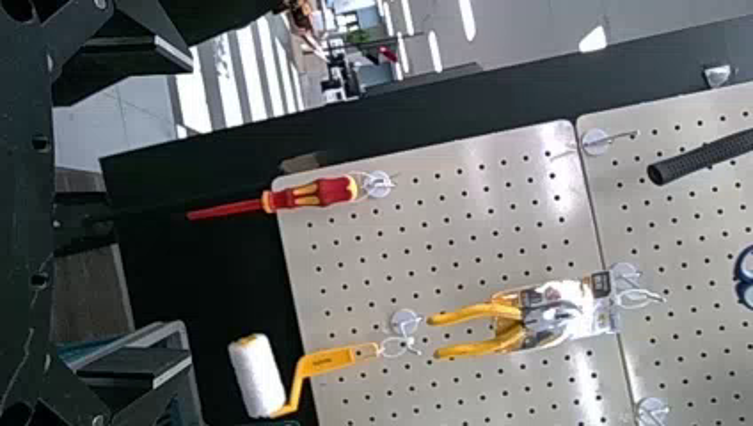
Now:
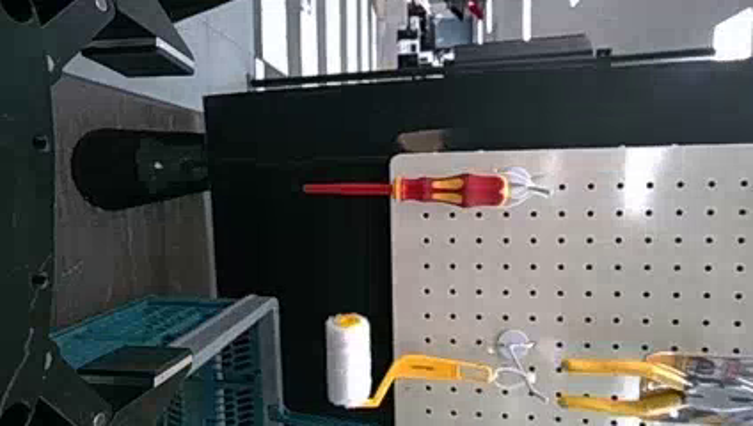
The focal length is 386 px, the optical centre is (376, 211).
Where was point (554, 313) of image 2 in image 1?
[433, 287]
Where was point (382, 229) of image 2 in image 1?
[281, 247]
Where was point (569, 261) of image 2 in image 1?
[434, 241]
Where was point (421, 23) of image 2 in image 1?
[343, 73]
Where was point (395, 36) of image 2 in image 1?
[319, 87]
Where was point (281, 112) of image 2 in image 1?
[174, 160]
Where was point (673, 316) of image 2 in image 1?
[524, 269]
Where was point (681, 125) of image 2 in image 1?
[500, 117]
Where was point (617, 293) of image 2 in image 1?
[478, 259]
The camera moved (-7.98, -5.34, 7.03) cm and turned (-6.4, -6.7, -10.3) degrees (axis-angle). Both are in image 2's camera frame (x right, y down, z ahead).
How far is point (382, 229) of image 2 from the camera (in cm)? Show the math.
Same point in image 1: (281, 247)
Lens distortion: small
Without the rotation = (281, 247) rotated by (6.4, 6.7, 10.3) degrees = (327, 191)
Disparity in x = 327 - 382 = -55 px
Pixels from centre = 327 - 376 = -49 px
Depth = (focal length × move right - pixels from centre × move ahead) / disparity = (386 × (-7.98) - (-49) × 7.03) / (-55) = (-3080.28 - (-344.47)) / (-55) = -2735.81 / (-55) = 49.7 cm
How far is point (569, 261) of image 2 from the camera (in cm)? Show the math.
Same point in image 1: (434, 241)
Lens distortion: small
Without the rotation = (434, 241) rotated by (6.4, 6.7, 10.3) degrees = (478, 212)
Disparity in x = 478 - 569 = -91 px
Pixels from centre = 478 - 376 = 102 px
Depth = (focal length × move right - pixels from centre × move ahead) / disparity = (386 × (-7.98) - 102 × 7.03) / (-91) = (-3080.28 - 717.06) / (-91) = -3797.34 / (-91) = 41.7 cm
